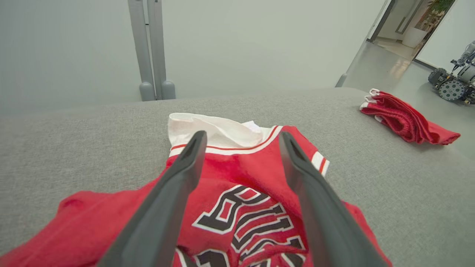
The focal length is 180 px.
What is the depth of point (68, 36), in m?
0.42
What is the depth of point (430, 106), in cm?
175.3
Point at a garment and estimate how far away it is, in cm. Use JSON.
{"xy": [395, 113], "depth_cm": 34.2}
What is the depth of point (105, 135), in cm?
22.0
